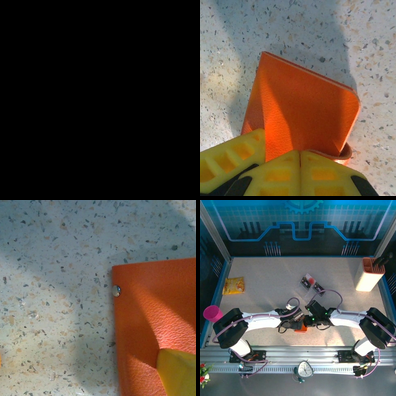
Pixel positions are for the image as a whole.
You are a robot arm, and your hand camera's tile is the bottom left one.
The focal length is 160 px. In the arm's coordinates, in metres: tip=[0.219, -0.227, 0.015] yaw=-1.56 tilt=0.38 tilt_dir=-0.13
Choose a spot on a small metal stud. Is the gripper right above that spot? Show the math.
Small metal stud: pixel (116, 291)
Where the gripper would land: (76, 350)
Offset right in the picture ~ 0.021 m
Offset up in the picture ~ 0.038 m
Picture right, in the arm's axes = (cos(yaw), sin(yaw)) = (cos(-1.56), sin(-1.56)) = (0.011, -1.000)
Picture up, in the arm's axes = (-sin(yaw), cos(yaw)) = (1.000, 0.011)
Move = offset right * picture right + offset up * picture up = 0.021 * (0.011, -1.000) + 0.038 * (1.000, 0.011) = (0.038, -0.021) m
Target = tip + move = (0.219, -0.227) + (0.038, -0.021) = (0.257, -0.248) m
Distance to move = sqrt(0.038**2 + (-0.021)**2) = 0.043 m
Lined up (within 0.02 m)? 0.043 >= 0.02, so no
